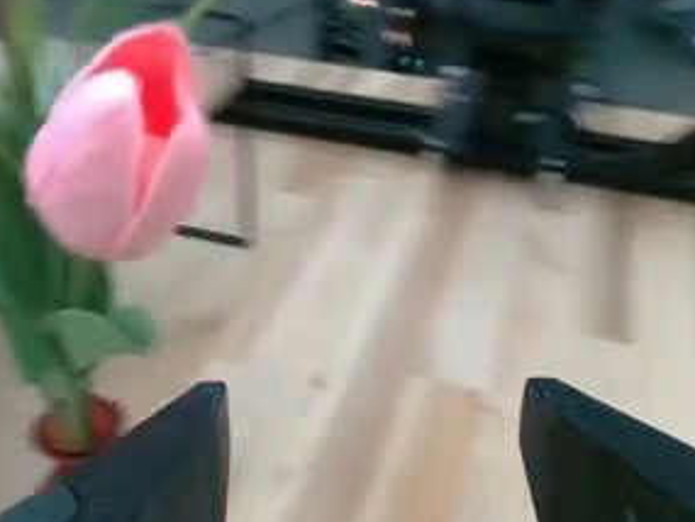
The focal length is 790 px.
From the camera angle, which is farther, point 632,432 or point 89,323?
point 89,323

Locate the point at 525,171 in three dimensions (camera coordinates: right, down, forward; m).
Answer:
(0.166, -0.083, 0.750)

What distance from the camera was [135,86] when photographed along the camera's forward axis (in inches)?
4.85

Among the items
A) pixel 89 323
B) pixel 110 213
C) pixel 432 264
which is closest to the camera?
pixel 110 213

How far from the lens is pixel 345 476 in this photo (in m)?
0.450

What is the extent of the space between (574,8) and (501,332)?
11.56 inches

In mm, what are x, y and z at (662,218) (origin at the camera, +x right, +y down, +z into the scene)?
(275, -37, 705)

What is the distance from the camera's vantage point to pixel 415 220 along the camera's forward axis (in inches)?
26.89

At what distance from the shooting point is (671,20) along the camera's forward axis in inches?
136.56

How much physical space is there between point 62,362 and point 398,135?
1.756ft

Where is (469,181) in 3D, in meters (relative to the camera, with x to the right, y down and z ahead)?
(0.113, -0.074, 0.745)

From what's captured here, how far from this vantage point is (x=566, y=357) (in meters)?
0.547

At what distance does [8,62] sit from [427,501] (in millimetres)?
312

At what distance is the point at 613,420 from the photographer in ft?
0.298

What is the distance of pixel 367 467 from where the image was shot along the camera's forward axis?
456 mm

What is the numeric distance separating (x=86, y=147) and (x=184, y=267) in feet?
1.617

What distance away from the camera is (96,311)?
0.983 feet

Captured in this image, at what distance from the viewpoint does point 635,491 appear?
0.076 metres

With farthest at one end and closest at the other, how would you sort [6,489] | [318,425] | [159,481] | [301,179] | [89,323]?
1. [301,179]
2. [318,425]
3. [6,489]
4. [89,323]
5. [159,481]

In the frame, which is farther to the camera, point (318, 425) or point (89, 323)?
point (318, 425)

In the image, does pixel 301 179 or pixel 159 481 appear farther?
pixel 301 179

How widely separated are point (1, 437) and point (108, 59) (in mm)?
393

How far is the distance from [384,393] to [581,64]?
0.359 m
